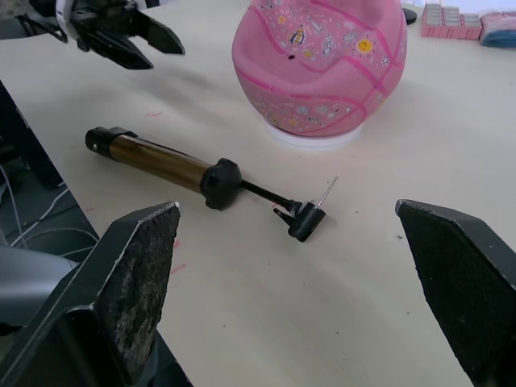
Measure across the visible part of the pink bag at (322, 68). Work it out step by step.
True size ≈ 15.4 cm
Endpoints: (235, 68), (403, 68)
Apparent size = 403 - 235 = 168 px
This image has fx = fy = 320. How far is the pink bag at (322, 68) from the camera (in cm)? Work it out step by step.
Depth = focal length × true size / apparent size = 320 × 15.4 / 168 = 29.3 cm
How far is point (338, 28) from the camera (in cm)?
30.1
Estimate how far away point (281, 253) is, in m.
0.243
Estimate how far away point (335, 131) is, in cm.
30.8
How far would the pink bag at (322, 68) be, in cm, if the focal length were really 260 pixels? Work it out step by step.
Depth = focal length × true size / apparent size = 260 × 15.4 / 168 = 23.8 cm
